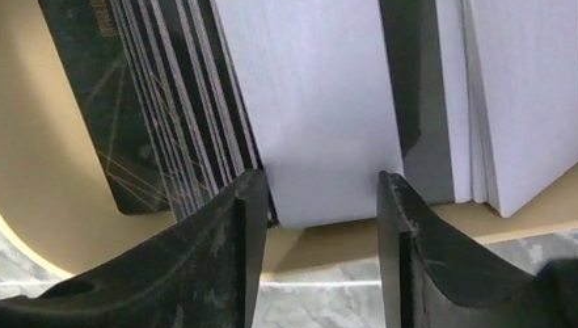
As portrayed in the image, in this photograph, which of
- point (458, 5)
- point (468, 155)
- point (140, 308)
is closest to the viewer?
point (140, 308)

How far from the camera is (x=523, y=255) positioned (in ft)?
0.693

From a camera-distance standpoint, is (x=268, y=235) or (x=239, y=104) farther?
(x=268, y=235)

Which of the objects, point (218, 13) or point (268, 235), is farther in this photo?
point (268, 235)

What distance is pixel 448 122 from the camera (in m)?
0.137

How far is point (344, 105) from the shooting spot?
0.136 meters

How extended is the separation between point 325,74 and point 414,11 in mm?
25

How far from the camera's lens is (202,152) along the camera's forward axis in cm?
14.8

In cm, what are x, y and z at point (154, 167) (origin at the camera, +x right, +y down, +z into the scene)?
(-3.9, 0.1, 17.3)

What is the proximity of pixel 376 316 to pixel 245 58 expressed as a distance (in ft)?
0.455

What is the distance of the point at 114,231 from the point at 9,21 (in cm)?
6.6

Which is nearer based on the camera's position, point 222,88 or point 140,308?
point 140,308

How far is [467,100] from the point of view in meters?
0.134

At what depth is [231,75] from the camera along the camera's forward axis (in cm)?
13.4

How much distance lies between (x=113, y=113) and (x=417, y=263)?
0.362ft

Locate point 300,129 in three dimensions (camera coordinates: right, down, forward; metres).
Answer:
(0.003, -0.009, 0.140)

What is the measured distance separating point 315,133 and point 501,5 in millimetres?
53

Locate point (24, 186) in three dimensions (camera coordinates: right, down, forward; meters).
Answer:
(-0.070, 0.006, 0.159)

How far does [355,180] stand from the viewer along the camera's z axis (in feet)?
0.483

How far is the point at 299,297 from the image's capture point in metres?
0.225

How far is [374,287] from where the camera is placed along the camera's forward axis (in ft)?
0.729

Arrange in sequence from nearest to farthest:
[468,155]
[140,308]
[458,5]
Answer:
[140,308]
[458,5]
[468,155]
